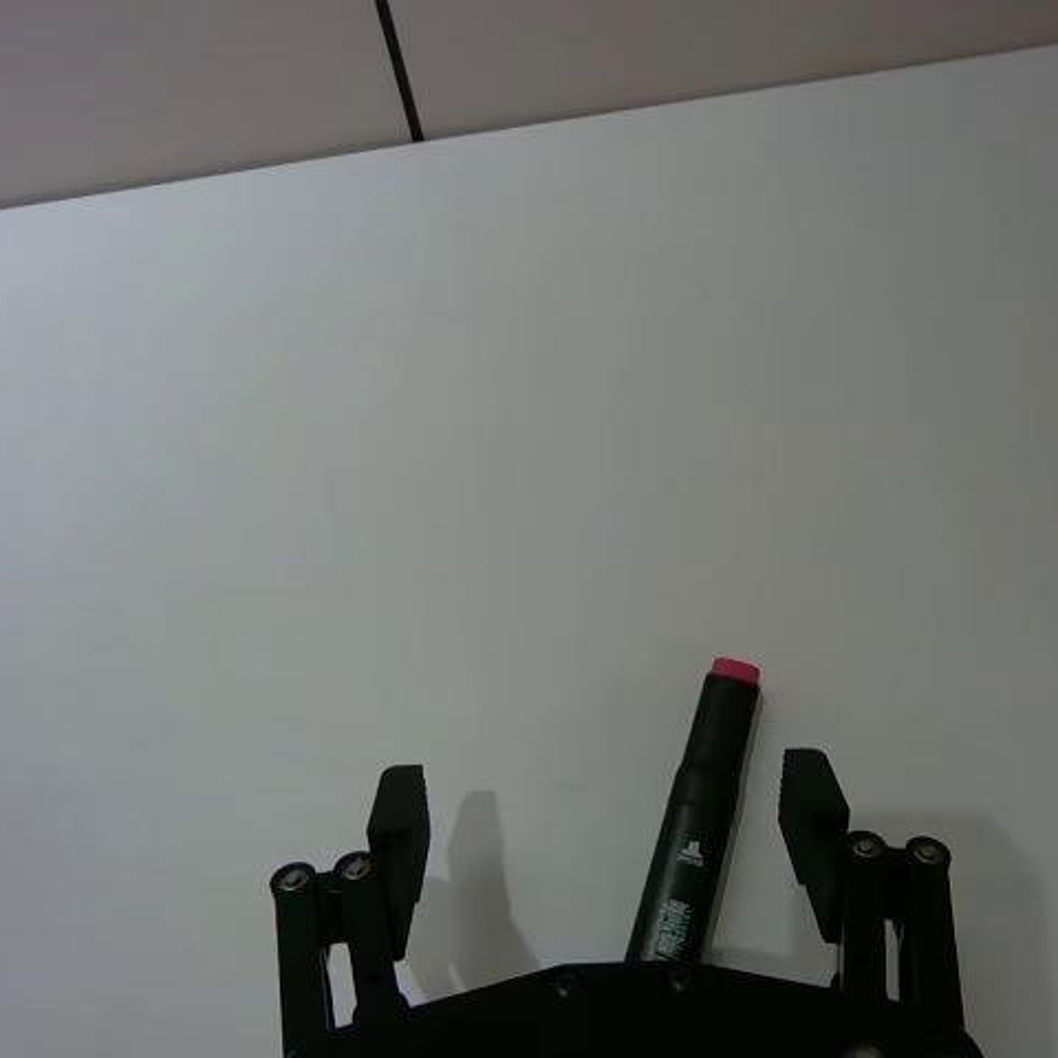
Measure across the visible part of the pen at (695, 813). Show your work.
Physical span ≈ 1.7 cm
Endpoints: (665, 805), (736, 824)
Apparent span = √((736 − 665)² + (824 − 805)²) = 73 px
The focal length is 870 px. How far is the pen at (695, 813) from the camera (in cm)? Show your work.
Distance from the camera = focal length × physical span ÷ apparent span = 870 × 1.7 ÷ 73 = 20.3 cm
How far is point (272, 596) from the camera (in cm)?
25.1
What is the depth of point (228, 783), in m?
0.225
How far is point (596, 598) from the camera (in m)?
0.244
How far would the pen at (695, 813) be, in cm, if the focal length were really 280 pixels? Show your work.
Distance from the camera = focal length × physical span ÷ apparent span = 280 × 1.7 ÷ 73 = 6.5 cm
